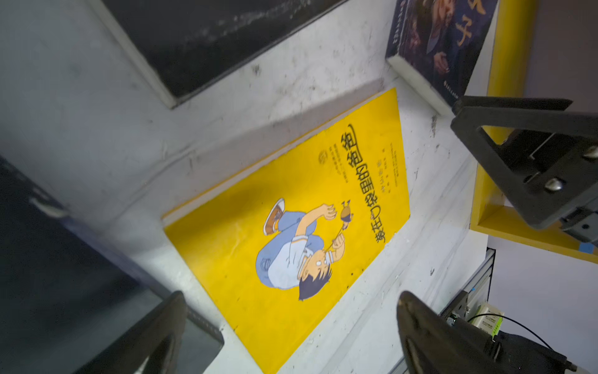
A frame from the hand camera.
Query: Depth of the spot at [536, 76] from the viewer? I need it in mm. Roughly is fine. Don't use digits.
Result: Four hundred seventy millimetres.
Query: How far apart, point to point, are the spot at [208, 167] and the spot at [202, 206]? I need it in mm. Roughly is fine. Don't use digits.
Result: Twenty-nine millimetres.
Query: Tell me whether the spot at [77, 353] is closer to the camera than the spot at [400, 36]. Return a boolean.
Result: True
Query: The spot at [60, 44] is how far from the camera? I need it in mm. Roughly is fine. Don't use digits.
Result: Eighty-seven millimetres.
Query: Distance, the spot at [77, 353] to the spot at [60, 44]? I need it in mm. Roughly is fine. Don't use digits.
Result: One hundred twenty-five millimetres.
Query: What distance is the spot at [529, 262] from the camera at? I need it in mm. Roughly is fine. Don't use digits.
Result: Five hundred thirty-one millimetres.
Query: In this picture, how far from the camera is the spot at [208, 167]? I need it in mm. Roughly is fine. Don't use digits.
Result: One hundred twenty-seven millimetres.
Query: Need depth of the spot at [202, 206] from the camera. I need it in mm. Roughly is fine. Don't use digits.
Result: One hundred six millimetres.
